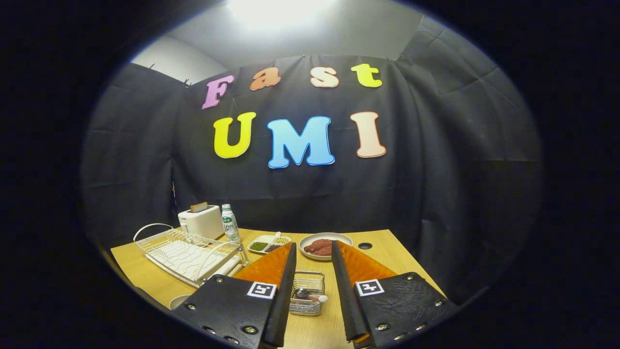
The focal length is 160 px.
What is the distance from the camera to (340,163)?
32.53 inches

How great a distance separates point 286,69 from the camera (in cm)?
84.0

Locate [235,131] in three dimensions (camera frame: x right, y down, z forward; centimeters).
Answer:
(-49.0, -34.9, 85.3)

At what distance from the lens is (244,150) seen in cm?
84.9

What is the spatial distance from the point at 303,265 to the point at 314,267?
0.112ft

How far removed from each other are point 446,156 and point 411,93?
1.705 ft

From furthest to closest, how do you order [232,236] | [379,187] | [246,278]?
[379,187] → [232,236] → [246,278]

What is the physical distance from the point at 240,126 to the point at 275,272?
98.6 centimetres

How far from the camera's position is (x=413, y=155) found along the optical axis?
0.761 metres

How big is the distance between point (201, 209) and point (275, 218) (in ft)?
1.332

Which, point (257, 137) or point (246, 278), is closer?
point (246, 278)

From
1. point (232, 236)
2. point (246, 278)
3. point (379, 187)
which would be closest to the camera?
point (246, 278)

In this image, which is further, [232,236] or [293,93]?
[293,93]

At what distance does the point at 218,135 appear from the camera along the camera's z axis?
85.5 cm

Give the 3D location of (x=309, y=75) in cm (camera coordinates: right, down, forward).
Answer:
(-3.1, -80.2, 83.1)

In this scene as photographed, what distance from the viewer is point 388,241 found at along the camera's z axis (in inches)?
22.95

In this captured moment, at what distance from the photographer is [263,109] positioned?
2.777 ft

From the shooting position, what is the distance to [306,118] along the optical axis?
0.833 metres

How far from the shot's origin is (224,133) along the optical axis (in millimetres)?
854

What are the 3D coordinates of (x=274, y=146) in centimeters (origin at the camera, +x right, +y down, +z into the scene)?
(-21.9, -21.7, 84.2)

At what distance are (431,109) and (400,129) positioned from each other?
258mm

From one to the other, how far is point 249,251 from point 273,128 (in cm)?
73.0

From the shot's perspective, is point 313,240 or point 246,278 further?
point 313,240
